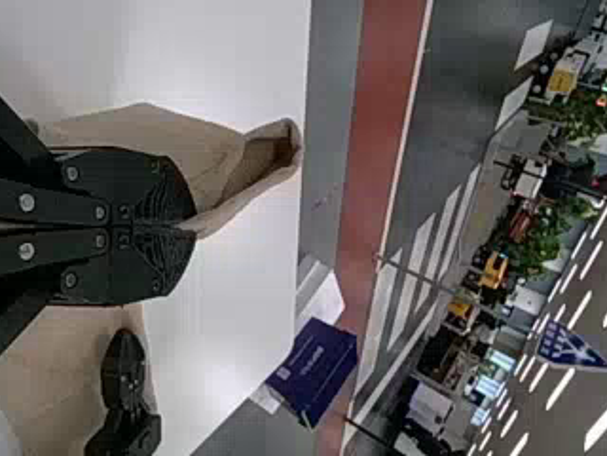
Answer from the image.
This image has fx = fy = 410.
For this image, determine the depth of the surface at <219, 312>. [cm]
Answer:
about 71.8 cm
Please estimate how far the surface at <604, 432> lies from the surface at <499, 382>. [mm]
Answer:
about 5231 mm
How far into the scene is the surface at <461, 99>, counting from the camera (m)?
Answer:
about 4.085 m
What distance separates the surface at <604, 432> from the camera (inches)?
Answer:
about 167.0 in
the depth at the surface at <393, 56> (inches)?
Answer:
about 106.1 in
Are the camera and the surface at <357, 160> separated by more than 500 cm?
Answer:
no
